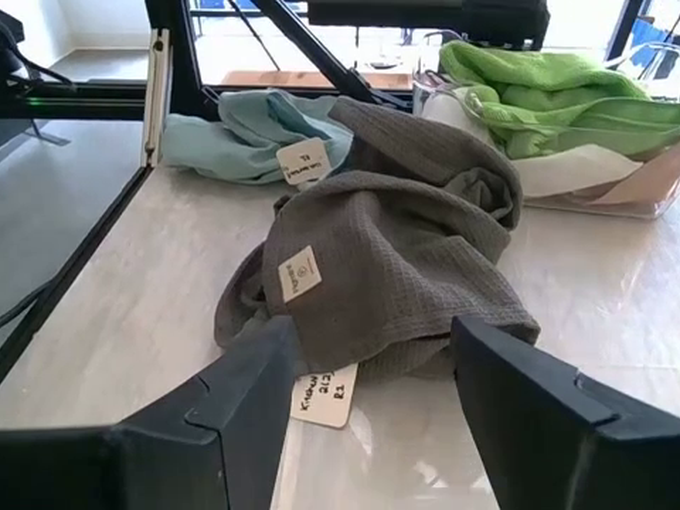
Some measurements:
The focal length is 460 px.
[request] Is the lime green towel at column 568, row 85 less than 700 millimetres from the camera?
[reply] yes
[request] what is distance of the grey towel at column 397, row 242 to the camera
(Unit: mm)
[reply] 276
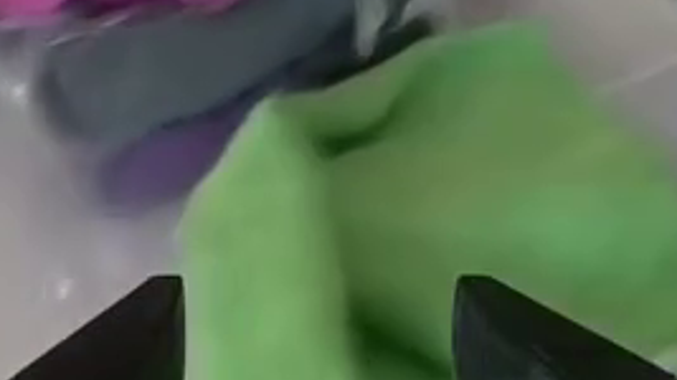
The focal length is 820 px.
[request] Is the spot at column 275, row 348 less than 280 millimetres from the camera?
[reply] yes
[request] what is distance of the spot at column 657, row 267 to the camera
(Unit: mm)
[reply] 268
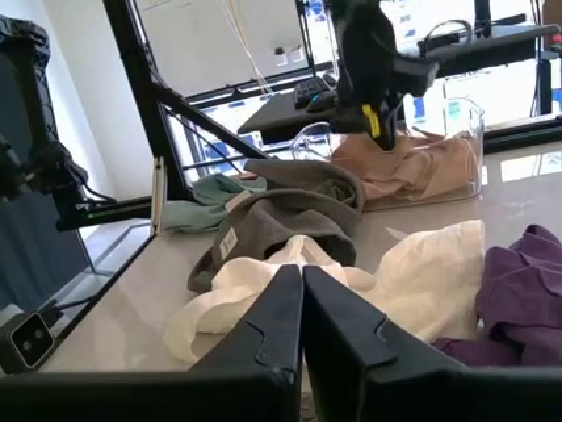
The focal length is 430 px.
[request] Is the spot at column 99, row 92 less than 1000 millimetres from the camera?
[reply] no
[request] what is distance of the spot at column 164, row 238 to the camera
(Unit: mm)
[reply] 673
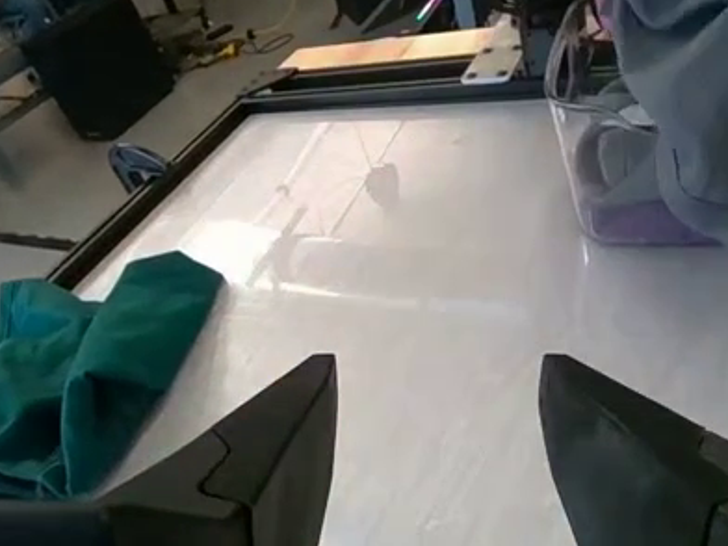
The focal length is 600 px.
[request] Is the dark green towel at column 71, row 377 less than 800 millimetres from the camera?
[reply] yes
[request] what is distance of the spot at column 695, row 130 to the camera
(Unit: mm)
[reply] 272
